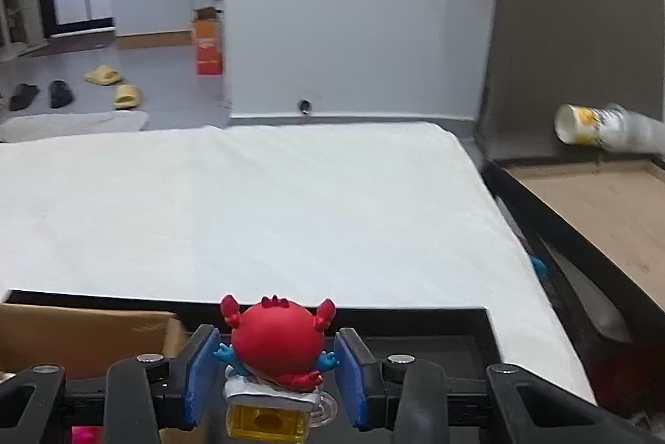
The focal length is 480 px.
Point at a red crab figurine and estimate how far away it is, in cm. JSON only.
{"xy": [276, 341], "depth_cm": 11.5}
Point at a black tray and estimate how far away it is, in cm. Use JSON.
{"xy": [455, 338], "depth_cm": 35.2}
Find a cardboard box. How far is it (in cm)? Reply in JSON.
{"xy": [204, 29], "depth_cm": 195.5}
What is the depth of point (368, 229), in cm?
47.5
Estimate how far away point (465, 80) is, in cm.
146.1
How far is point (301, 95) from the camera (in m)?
1.557
